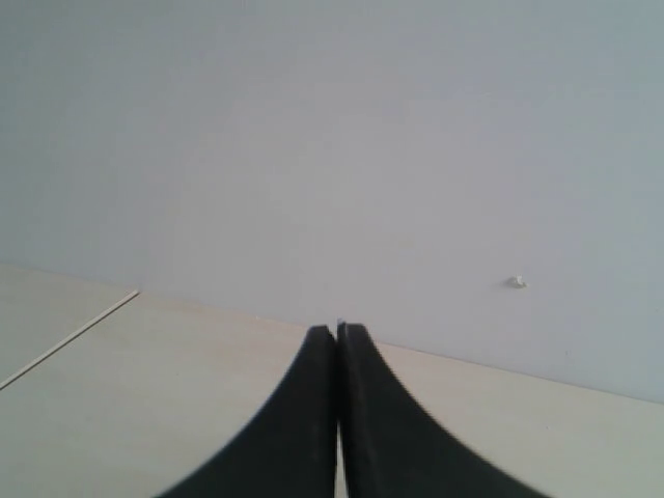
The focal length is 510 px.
Quick one: the spot at (558, 430) or the spot at (33, 120), which is farther out from the camera? the spot at (33, 120)
Quick one: the spot at (472, 343) or the spot at (617, 183), which is farther out from the camera? the spot at (472, 343)
Can you tell how far the spot at (193, 73) is from the camera? 0.661 m
